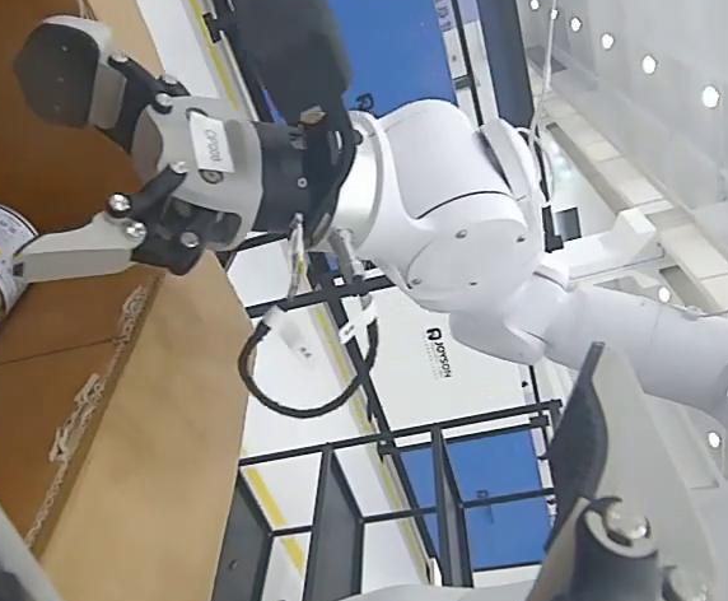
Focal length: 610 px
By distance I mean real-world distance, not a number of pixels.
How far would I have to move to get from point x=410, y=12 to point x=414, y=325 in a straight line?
Approx. 167 cm.
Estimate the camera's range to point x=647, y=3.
Approx. 553 cm.
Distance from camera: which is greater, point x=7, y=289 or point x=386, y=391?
Point x=386, y=391.
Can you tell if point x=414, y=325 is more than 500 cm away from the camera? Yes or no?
No.
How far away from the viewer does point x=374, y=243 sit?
Approx. 34 cm.
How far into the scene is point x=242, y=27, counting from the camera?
Approx. 21 cm.
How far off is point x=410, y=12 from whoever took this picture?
Approx. 290 cm.
